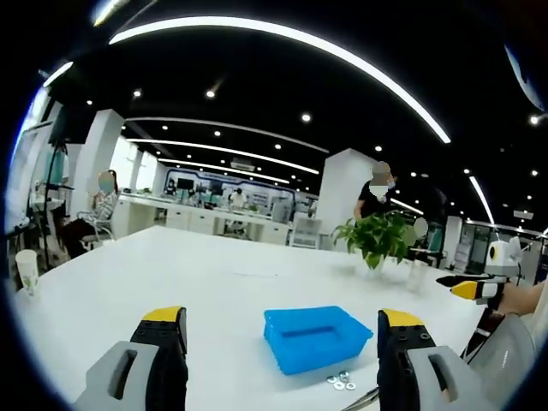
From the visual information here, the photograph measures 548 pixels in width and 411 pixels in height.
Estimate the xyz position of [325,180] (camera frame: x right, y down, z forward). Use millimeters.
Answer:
(931, -969, 3925)

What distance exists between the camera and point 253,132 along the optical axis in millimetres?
3681

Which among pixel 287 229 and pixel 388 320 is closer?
pixel 388 320

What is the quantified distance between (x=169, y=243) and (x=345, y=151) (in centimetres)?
350.3

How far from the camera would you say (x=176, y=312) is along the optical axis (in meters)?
0.08

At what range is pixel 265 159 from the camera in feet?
16.22

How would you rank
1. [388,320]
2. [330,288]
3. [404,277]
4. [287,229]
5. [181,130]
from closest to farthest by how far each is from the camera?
[388,320] → [330,288] → [404,277] → [287,229] → [181,130]

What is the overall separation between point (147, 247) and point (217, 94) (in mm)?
2894

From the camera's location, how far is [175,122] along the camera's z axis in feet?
10.32

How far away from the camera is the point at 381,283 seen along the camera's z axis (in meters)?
0.70

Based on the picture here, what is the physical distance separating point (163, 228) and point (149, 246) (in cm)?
42.7

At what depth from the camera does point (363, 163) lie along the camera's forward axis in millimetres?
3191

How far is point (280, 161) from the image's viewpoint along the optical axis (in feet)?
16.21

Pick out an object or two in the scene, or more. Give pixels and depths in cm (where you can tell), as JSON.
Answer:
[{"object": "white table", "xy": [172, 274], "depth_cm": 43.3}, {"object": "paper cup", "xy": [27, 271]}, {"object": "blue container", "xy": [312, 338], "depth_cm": 29.6}, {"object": "potted plant", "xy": [377, 237], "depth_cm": 66.7}]

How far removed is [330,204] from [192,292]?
342.1 cm

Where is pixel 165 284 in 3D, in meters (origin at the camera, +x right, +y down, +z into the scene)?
(-0.299, 0.155, 0.366)

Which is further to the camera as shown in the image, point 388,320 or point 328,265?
point 328,265

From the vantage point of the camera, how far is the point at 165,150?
4653mm
